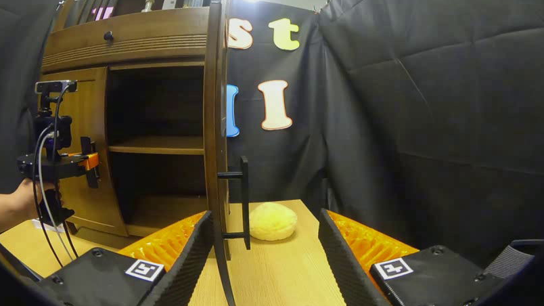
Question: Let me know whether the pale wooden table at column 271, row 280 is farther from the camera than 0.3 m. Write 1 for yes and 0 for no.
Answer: 1

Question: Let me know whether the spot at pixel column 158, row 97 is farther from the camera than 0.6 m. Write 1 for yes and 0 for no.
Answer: 1

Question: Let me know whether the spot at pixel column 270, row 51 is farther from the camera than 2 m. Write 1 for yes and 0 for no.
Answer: 0

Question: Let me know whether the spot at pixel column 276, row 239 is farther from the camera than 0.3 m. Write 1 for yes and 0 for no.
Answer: 1

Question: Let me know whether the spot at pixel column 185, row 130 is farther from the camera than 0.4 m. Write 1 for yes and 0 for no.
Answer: 1

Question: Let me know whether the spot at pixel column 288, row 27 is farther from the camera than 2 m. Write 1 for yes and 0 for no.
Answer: 0

